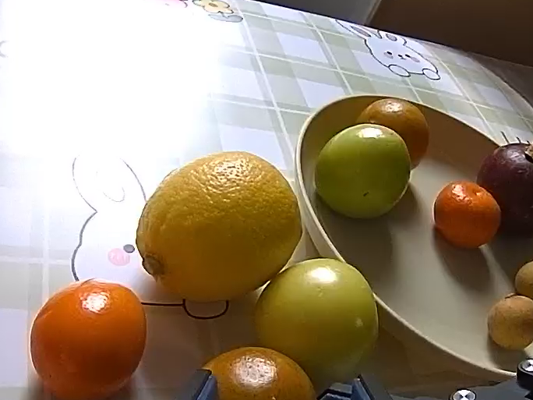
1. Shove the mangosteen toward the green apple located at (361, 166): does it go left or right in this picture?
Left
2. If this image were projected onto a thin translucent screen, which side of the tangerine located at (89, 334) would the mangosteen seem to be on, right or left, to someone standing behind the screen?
Left
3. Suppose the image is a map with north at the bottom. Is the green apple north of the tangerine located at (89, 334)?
No
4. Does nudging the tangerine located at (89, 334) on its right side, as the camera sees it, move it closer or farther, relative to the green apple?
Farther
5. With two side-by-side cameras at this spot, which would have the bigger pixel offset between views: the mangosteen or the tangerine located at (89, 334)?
The tangerine
